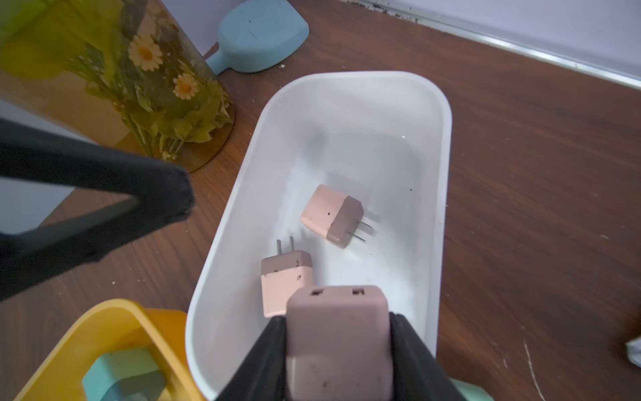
- Say the depth of the blue scoop @ (260, 34). Use centimetres. Just the number.
= 33.3
- The pink plug @ (338, 347) or the point at (594, 135), farther from camera?
= point at (594, 135)
- What depth does the camera see the point at (365, 158) at in centimetres? Just the number.
= 25.1
- I'm trying to tell which is farther from the camera, the point at (523, 34) or the point at (367, 333).
= point at (523, 34)
